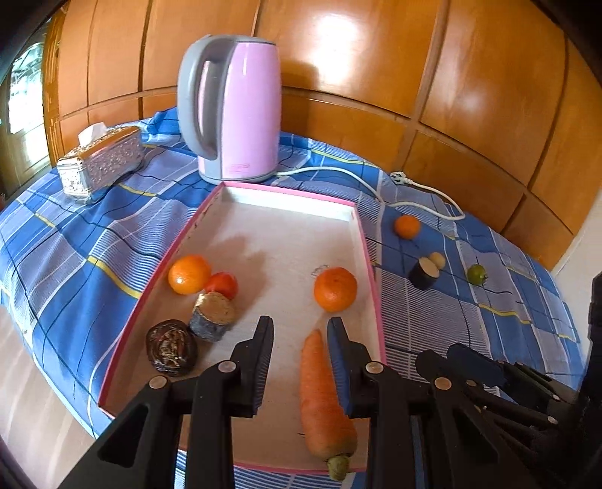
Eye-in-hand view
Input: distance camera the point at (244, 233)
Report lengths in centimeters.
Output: 26.7 cm
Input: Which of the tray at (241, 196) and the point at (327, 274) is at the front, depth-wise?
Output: The point at (327, 274)
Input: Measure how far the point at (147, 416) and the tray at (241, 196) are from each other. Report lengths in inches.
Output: 11.6 in
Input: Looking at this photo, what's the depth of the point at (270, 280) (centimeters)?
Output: 22.2 cm
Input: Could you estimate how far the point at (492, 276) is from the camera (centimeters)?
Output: 31.4 cm
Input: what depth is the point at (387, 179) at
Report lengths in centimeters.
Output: 45.3 cm
